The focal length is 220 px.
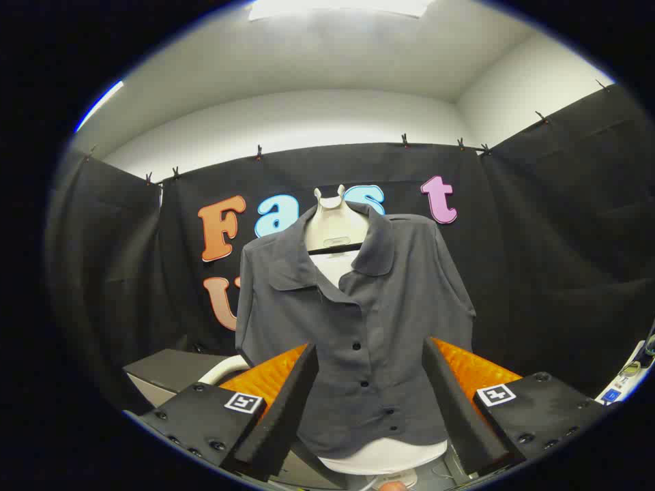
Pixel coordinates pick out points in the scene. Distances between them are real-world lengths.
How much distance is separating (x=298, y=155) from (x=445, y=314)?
44.27 inches

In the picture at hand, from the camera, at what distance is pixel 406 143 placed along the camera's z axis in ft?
3.654

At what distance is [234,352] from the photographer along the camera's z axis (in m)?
1.019

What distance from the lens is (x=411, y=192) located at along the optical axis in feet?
3.512

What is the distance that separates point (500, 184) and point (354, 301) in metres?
1.289

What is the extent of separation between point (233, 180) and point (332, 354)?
3.696 ft

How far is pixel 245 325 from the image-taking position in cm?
36.9

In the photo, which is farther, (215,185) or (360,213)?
(215,185)

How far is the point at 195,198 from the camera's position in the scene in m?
1.071

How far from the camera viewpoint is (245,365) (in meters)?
0.515

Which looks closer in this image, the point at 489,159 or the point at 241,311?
the point at 241,311

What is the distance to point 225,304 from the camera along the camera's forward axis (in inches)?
41.14

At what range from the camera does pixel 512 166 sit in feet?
2.813

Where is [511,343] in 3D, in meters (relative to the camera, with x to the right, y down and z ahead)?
(1.101, 0.716, 0.860)

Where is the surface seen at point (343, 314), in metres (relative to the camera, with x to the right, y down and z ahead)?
(0.024, 0.135, 0.357)

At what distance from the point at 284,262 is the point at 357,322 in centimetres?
17.7

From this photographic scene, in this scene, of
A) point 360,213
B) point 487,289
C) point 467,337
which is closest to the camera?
point 467,337

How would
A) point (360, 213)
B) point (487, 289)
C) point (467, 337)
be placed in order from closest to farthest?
1. point (467, 337)
2. point (360, 213)
3. point (487, 289)

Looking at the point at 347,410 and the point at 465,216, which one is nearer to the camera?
the point at 347,410

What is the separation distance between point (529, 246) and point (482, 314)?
1.724 feet

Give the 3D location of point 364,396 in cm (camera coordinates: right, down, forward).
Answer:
(5.4, 34.4, 33.1)

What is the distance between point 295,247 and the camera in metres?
0.388

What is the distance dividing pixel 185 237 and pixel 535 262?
76.00 inches
